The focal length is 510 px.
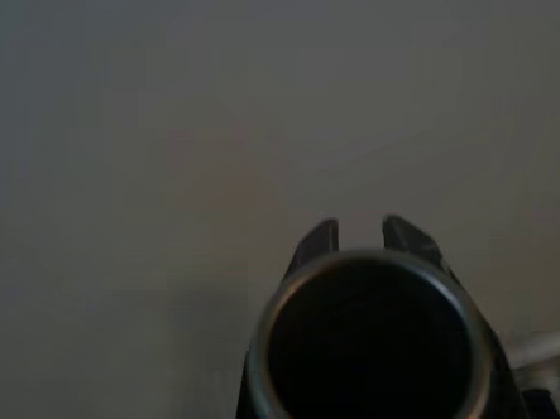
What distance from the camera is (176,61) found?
290 millimetres

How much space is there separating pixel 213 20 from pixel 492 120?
0.197 m

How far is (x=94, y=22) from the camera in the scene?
0.270 metres

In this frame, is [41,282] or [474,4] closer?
[474,4]

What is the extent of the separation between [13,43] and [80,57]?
0.106ft

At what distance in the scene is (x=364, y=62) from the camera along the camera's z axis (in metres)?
0.300

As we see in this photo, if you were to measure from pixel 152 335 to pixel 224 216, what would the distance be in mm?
156

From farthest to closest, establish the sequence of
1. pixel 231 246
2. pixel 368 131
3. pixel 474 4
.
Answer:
pixel 231 246 > pixel 368 131 > pixel 474 4

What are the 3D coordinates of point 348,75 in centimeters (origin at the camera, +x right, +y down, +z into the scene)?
(4.2, -8.2, 30.5)

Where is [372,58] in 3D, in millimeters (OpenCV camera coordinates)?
(55, -91, 298)

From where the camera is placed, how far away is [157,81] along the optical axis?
298 millimetres

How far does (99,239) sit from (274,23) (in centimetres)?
20.4

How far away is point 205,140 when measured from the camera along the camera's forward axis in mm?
329

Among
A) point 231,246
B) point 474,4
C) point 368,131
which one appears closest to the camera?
point 474,4

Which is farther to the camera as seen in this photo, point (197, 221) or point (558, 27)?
point (197, 221)

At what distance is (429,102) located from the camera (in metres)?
0.323

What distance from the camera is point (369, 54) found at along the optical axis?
29.6cm

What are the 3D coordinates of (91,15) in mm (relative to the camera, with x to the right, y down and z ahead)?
(-97, -101, 268)

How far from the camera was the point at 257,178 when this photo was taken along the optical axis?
35.4 cm

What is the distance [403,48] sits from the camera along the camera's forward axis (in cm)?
29.5

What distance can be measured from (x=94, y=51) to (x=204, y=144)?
84mm

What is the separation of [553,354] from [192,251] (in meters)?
0.467

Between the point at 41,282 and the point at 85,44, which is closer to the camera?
the point at 85,44
